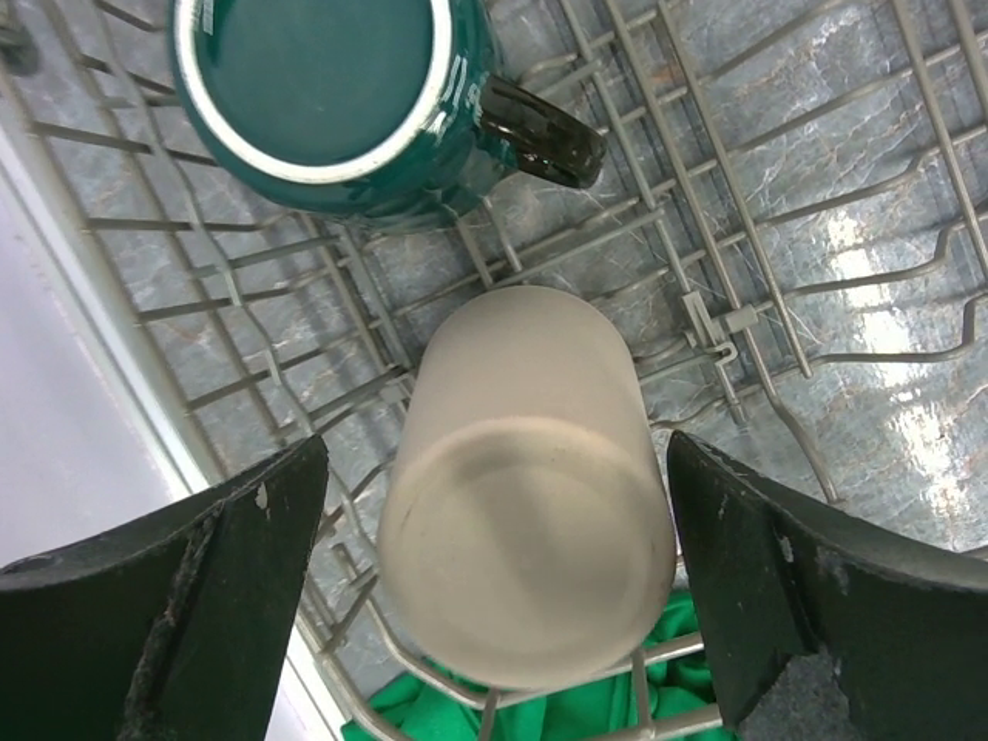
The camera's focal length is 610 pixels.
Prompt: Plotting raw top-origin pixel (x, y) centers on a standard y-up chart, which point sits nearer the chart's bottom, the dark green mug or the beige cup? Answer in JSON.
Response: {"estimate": "the dark green mug"}

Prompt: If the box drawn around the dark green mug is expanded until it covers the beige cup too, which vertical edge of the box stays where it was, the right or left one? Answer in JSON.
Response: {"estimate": "left"}

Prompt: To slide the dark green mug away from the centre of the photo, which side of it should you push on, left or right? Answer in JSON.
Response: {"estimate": "right"}

